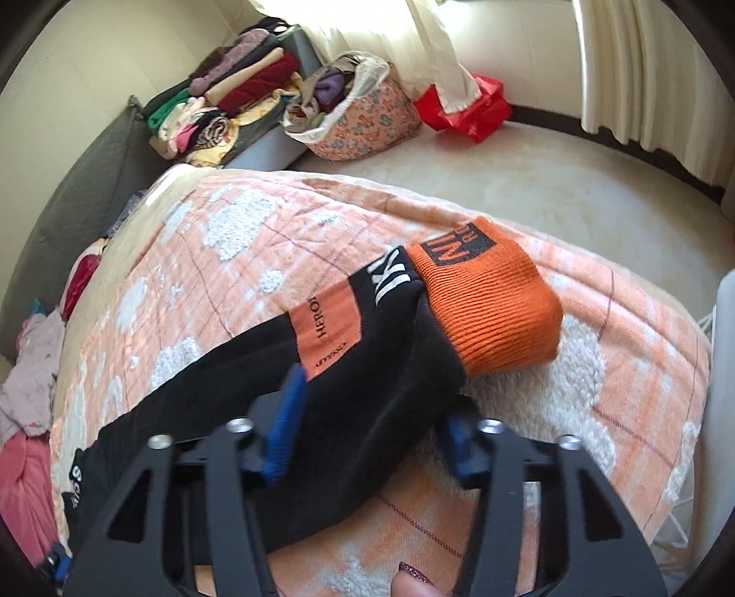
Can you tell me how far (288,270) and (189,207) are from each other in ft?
1.298

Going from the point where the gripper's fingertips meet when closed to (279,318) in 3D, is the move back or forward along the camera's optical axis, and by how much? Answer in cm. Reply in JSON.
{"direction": "forward", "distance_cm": 3.1}

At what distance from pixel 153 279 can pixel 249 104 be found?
1302mm

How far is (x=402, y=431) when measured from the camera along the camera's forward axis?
0.087m

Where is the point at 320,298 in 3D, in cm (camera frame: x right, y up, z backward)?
(-2.5, 0.2, -15.6)

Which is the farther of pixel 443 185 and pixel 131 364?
pixel 443 185

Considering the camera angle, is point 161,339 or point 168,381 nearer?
point 168,381

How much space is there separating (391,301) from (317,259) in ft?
0.264

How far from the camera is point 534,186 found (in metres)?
0.745

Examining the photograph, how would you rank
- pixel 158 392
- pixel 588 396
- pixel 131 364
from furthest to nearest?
pixel 131 364 > pixel 158 392 > pixel 588 396

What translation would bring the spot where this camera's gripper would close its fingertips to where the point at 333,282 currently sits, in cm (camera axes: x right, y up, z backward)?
(-2.0, 4.8, -3.2)

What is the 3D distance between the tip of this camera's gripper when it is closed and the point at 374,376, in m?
0.022

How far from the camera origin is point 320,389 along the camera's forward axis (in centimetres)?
11.9

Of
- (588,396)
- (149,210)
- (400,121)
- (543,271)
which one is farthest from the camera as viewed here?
(400,121)

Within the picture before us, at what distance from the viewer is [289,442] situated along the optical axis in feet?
0.264

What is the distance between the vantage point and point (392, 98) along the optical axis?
98.3 cm

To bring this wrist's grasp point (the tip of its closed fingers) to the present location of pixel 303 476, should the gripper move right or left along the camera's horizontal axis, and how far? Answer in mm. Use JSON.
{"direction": "left", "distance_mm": 28}

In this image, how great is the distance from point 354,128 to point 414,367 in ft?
3.978

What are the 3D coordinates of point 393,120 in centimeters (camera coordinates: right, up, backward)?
(12.4, 79.3, -104.8)

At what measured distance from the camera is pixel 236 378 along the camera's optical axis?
14.7cm

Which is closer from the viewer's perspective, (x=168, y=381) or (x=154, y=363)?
(x=168, y=381)

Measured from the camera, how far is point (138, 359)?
0.749 feet

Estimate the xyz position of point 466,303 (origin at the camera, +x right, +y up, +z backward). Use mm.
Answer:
(34, -1, -93)

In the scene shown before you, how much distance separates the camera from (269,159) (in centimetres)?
127.2

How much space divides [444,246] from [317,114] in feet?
3.984

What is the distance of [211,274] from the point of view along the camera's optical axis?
0.761ft

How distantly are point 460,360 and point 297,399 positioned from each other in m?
0.058
